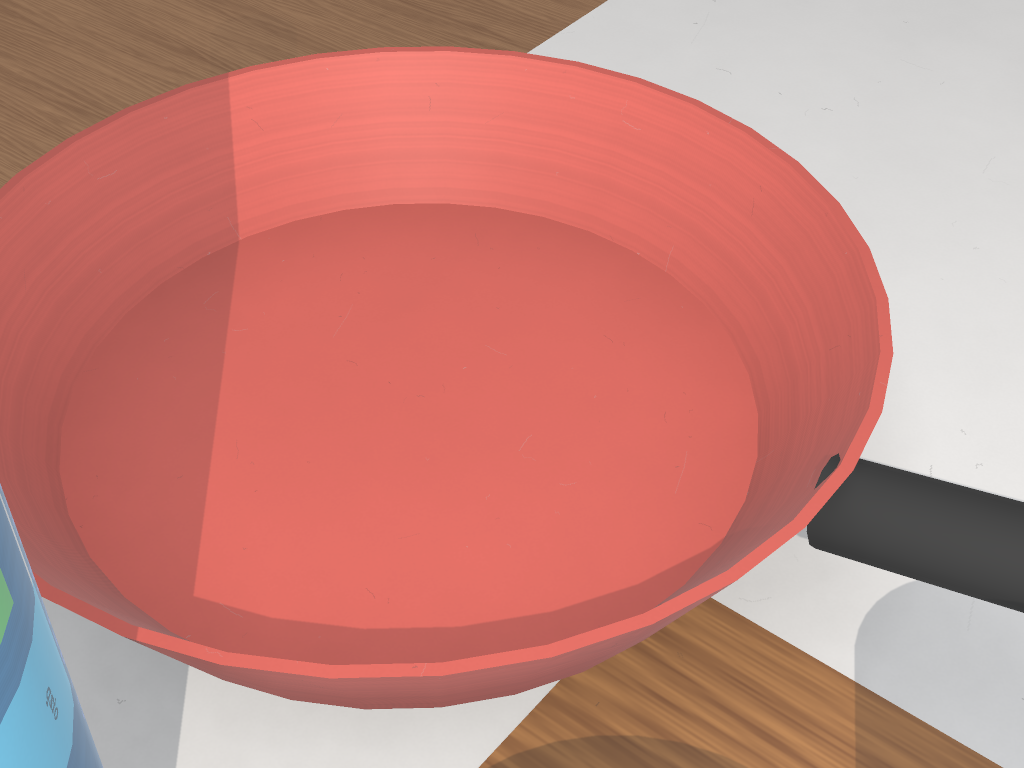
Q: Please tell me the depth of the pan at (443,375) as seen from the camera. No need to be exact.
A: The pan at (443,375) sits about 38 centimetres away.
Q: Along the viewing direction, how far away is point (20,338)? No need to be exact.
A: It's roughly 36 centimetres from the lens.
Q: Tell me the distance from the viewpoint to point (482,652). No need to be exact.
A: Approximately 31 centimetres.
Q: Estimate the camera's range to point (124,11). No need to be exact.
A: Close to 196 centimetres.
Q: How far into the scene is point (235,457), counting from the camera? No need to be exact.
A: The camera is 35 centimetres from point (235,457).
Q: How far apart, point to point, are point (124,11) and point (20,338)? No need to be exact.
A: Close to 173 centimetres.
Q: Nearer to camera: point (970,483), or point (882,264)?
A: Point (970,483) is closest.
